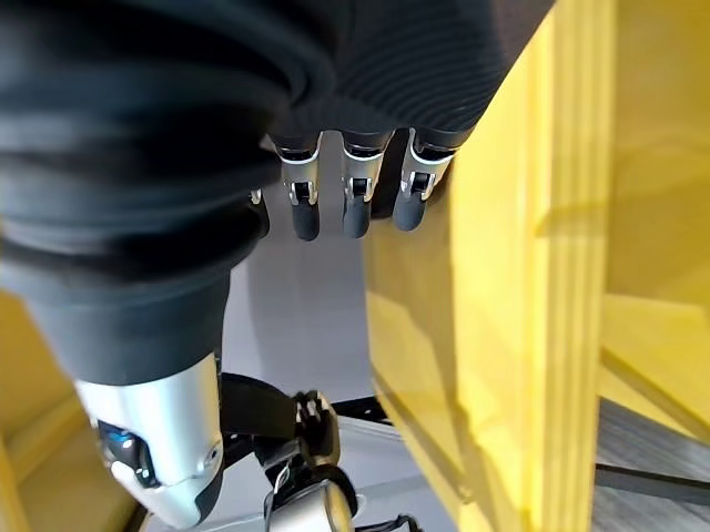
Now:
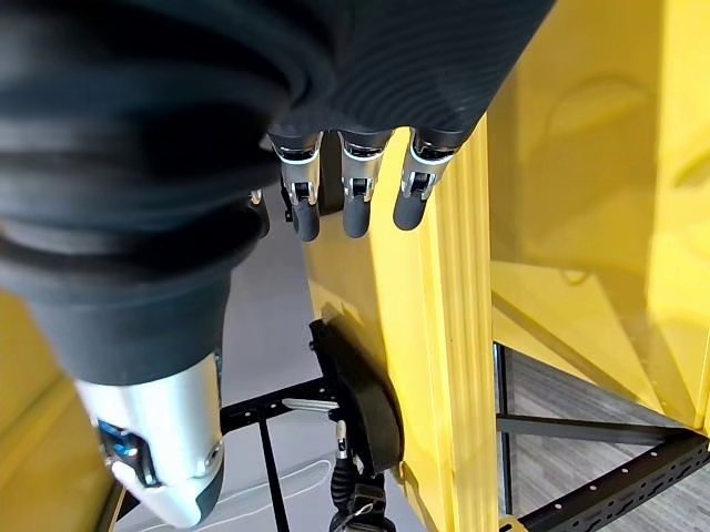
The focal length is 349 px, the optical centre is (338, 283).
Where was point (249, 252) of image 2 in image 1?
on the gripper
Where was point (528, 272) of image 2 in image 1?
[615, 300]
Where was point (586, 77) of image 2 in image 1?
[695, 86]
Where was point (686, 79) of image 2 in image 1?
out of view
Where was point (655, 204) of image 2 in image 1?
out of view
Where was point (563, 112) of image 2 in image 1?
[666, 124]
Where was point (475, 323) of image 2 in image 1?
[582, 317]
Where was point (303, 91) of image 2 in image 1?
on the gripper
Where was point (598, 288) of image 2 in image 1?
[704, 321]
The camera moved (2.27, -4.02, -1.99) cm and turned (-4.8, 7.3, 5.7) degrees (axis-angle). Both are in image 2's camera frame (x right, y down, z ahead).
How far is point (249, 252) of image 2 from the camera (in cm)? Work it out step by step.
In image 1: it moves with the camera, so can't triangulate
Depth ~ 6.3 cm
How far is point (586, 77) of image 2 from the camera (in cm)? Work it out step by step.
In image 1: (695, 86)
Lens distortion: too large to triangulate
Depth ~ 44.1 cm
